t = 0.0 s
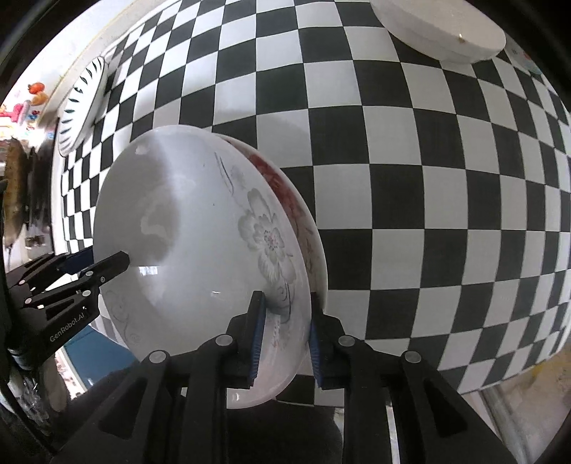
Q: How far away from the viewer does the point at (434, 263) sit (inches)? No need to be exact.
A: 5 in
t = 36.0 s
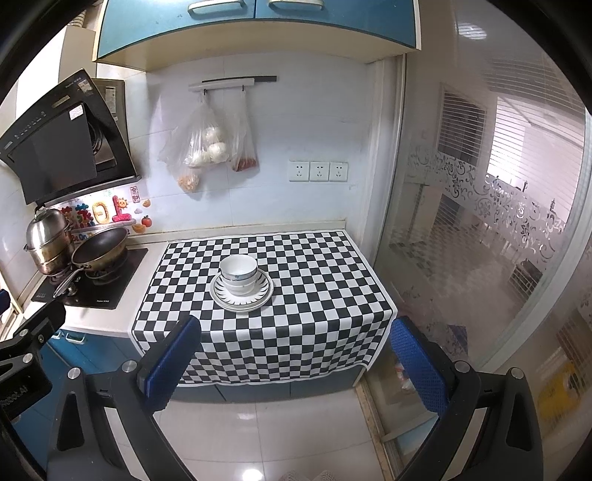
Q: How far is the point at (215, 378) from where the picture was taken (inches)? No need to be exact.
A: 31 in
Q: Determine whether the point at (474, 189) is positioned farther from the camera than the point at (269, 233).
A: No
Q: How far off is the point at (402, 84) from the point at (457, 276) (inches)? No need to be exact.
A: 30 in
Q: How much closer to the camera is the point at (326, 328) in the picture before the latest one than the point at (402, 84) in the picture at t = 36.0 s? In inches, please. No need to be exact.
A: 24 in
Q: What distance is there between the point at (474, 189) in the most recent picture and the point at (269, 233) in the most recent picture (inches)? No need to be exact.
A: 37 in
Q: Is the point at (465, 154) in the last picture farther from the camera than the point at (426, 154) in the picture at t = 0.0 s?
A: Yes
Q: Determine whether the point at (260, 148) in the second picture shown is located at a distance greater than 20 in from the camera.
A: Yes
